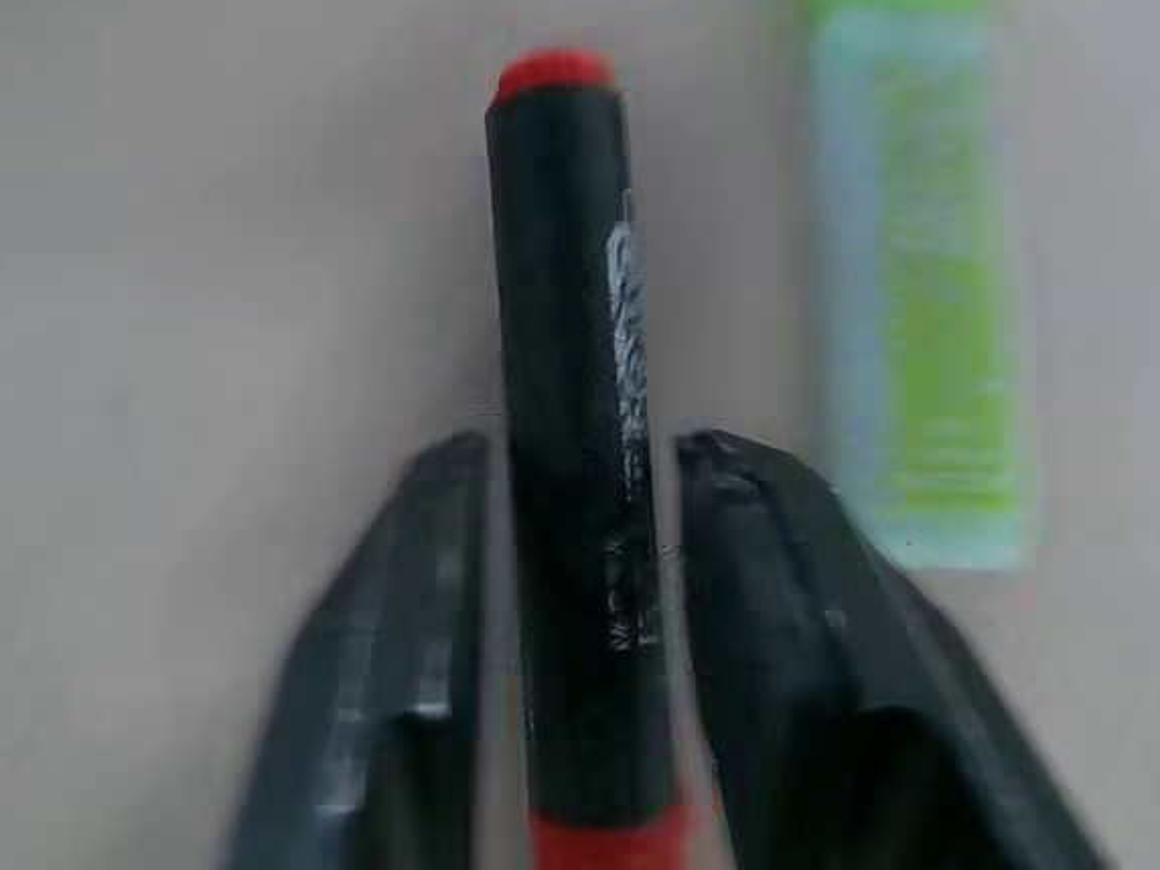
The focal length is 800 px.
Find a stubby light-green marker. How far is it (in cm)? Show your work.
Location: (925, 412)
Edge pixels: (821, 235), (1001, 228)
Size in the image = √((1001 − 821)² + (235 − 228)²) = 180 px
Actual size ≈ 2.5 cm
Depth = focal length × actual size ÷ size in the image = 800 × 2.5 ÷ 180 = 11.1 cm
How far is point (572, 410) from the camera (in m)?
0.093
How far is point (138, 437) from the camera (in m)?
0.109
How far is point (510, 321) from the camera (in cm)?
9.9
